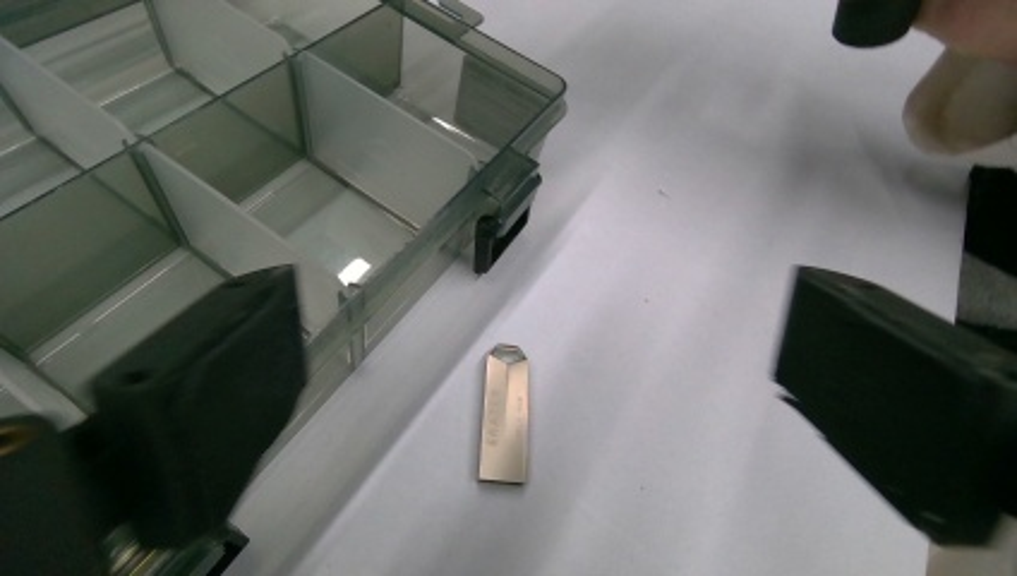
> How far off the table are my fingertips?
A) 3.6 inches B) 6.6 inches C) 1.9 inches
C) 1.9 inches
